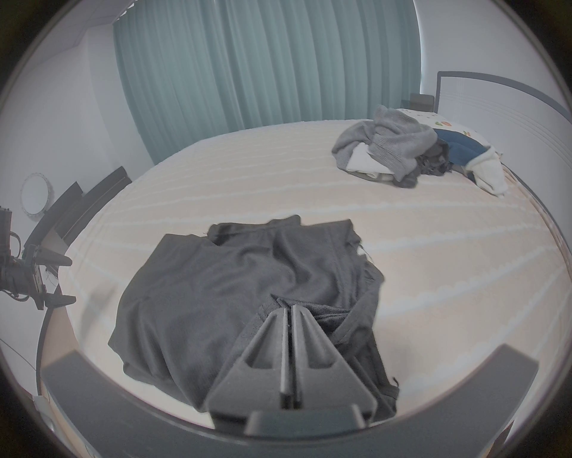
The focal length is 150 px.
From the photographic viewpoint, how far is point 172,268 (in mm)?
163

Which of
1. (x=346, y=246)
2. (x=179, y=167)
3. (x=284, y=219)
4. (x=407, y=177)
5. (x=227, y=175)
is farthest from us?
(x=179, y=167)

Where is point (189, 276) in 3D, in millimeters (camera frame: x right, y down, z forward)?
(-109, 53, 153)

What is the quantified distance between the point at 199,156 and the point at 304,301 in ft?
2.702

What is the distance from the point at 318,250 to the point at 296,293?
0.044 metres

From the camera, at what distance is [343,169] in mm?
318

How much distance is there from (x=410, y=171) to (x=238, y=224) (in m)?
0.319

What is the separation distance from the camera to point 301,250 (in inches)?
5.73

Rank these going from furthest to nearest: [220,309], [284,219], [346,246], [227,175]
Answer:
[227,175], [284,219], [346,246], [220,309]

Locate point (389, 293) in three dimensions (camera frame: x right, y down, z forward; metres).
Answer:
(0.105, 0.065, 0.132)

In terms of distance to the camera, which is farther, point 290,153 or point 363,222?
point 290,153

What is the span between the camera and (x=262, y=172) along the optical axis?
0.372 metres

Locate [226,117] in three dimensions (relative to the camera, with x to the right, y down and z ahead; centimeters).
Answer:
(-59.9, -113.0, 129.3)

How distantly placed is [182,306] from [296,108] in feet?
5.155

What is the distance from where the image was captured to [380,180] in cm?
27.6

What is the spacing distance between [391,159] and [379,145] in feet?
0.115

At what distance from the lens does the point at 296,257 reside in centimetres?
14.1

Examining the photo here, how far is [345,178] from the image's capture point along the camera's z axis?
11.61 inches

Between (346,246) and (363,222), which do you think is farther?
(363,222)

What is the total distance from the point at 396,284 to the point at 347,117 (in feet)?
5.006

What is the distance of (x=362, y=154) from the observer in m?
0.279

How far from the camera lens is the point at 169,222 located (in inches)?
11.18

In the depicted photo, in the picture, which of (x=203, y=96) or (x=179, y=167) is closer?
(x=179, y=167)
